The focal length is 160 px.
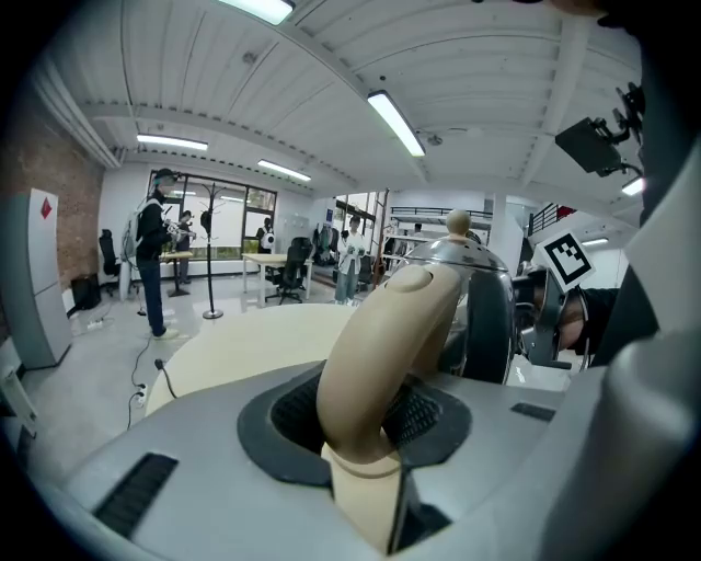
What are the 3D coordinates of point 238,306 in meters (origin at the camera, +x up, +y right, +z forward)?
(-0.411, -1.784, 2.300)

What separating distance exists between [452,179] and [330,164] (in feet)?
8.696

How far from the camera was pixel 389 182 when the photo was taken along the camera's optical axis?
3604 millimetres

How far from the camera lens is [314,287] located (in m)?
3.882

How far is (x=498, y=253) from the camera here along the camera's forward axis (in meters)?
2.461

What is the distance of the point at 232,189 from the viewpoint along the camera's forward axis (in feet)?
11.633

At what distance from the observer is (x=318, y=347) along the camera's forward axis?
52.9 centimetres

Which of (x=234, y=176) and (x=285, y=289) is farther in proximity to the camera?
(x=234, y=176)

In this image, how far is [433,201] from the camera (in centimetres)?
631.1

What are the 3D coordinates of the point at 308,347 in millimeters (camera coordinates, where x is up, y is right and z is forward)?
(-226, -143, 519)

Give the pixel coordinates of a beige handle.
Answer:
(386, 348)

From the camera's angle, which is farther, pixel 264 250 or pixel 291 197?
pixel 291 197

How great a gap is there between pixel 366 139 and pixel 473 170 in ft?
6.716

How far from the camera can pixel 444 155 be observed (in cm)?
217.3

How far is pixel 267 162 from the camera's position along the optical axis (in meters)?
2.526

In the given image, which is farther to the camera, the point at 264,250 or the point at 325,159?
the point at 264,250

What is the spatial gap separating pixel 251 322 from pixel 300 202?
5.175 metres

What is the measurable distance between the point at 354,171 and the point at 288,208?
90.35 inches
